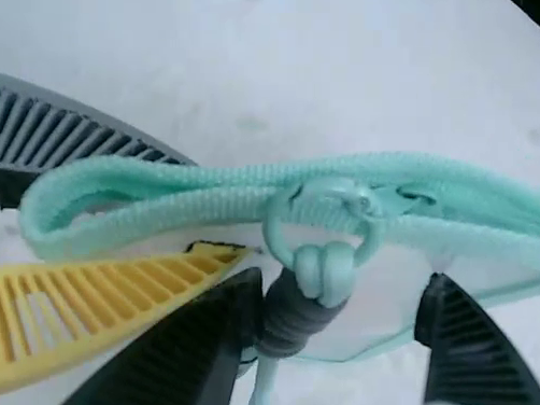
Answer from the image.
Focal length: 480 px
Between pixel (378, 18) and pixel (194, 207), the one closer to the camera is pixel (194, 207).
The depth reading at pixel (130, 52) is 36.7 centimetres.
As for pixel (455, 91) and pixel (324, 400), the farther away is pixel (455, 91).
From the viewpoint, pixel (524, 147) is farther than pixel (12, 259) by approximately 8.7 centimetres.
